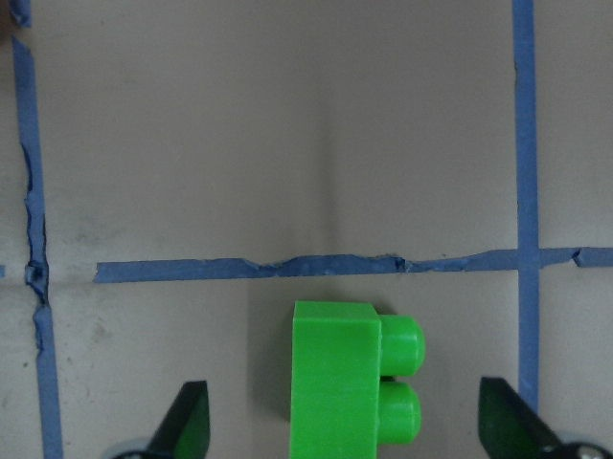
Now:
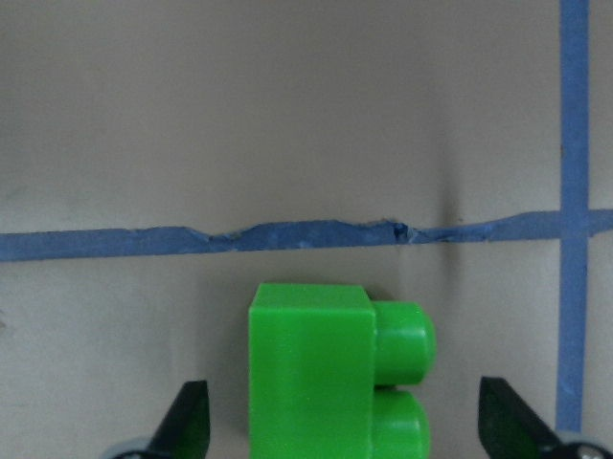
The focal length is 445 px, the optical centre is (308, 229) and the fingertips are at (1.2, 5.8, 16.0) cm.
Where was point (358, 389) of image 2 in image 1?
[369, 378]
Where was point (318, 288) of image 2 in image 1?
[339, 304]
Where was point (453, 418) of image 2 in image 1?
[440, 405]
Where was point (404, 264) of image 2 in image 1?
[402, 287]
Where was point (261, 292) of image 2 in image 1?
[297, 307]
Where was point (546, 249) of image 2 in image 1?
[508, 277]
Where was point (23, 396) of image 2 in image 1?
[115, 385]
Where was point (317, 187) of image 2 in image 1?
[338, 230]
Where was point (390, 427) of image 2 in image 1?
[391, 408]
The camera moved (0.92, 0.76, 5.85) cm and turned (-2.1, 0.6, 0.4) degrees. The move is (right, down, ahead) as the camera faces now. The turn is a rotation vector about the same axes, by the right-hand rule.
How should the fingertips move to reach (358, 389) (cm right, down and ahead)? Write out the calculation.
Same point in image 1: (369, 378)
Lens distortion: small
Corrected for the turn = (369, 378) rotated by (2.1, -0.6, -0.4) degrees = (365, 359)
Shift in y = 359 − 389 = -30 px
Pixels from centre = 359 − 229 = 130 px
Depth = (focal length × move down − pixels from centre × move ahead) ÷ shift = (445 × 0.76 − 130 × 5.85) ÷ (-30) = (338.2 − 760.5) ÷ (-30) = -422.3 ÷ (-30) = 14.1 cm
Right of the camera = (x − centre x) × depth ÷ focal length = (358 − 308) × 14.1 ÷ 445 = 1.6 cm
Down from the camera = (y − centre y) × depth ÷ focal length = (389 − 229) × 14.1 ÷ 445 = 5.1 cm
From the fingertips = (right, down, depth) − fingertips = (1.6, 5.1, 14.1) − (1.2, 5.8, 16.0) = (0.4, -0.7, -1.9) cm
Between the fingers? yes
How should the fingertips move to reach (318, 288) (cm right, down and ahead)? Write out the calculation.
Same point in image 1: (339, 304)
Lens distortion: small
Corrected for the turn = (339, 304) rotated by (2.1, -0.6, -0.4) degrees = (335, 287)
Shift in x = 335 − 318 = 17 px
Pixels from centre = 335 − 308 = 27 px
Depth = (focal length × move right − pixels from centre × move ahead) ÷ shift = (445 × 0.92 − 27 × 5.85) ÷ 17 = (409.4 − 157.95) ÷ 17 = 251.45 ÷ 17 = 14.8 cm
Right of the camera = (x − centre x) × depth ÷ focal length = (318 − 308) × 14.8 ÷ 445 = 0.3 cm
Down from the camera = (y − centre y) × depth ÷ focal length = (288 − 229) × 14.8 ÷ 445 = 2.0 cm
From the fingertips = (right, down, depth) − fingertips = (0.3, 2.0, 14.8) − (1.2, 5.8, 16.0) = (-0.9, -3.8, -1.2) cm
Between the fingers? no
